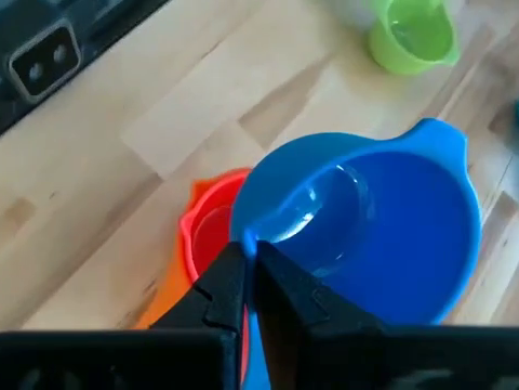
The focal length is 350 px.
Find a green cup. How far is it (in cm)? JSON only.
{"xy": [412, 38], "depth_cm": 30.5}
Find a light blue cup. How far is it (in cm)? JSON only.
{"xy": [362, 204], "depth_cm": 15.0}
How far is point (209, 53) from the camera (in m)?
0.270
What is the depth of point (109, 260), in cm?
22.5
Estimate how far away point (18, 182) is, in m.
0.221
